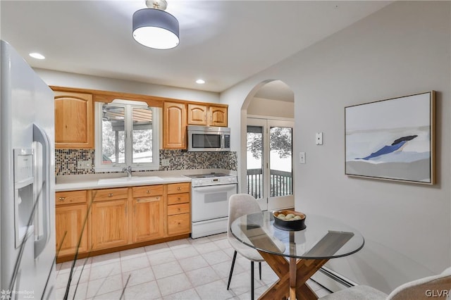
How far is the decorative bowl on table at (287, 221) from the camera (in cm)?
170.4
